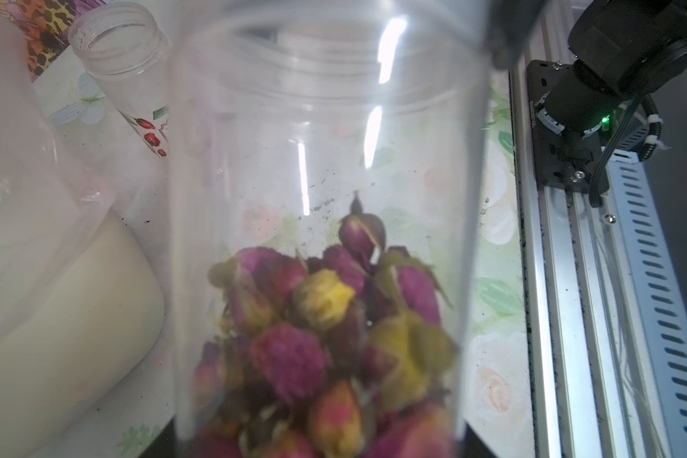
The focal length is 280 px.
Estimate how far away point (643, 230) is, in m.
0.297
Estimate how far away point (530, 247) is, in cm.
29.6
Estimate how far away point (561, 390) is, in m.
0.242
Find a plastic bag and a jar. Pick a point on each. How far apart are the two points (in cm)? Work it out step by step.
Plastic bag: at (18, 206), depth ≈ 10.7 cm
Jar: at (118, 41), depth ≈ 21.5 cm
Gap in the image plane ≈ 12.5 cm
Depth gap = 21.5 - 10.7 = 10.8 cm
Total distance = √(gap in the image plane² + depth gap²) = √(12.5² + 10.8²) = 16.5 cm
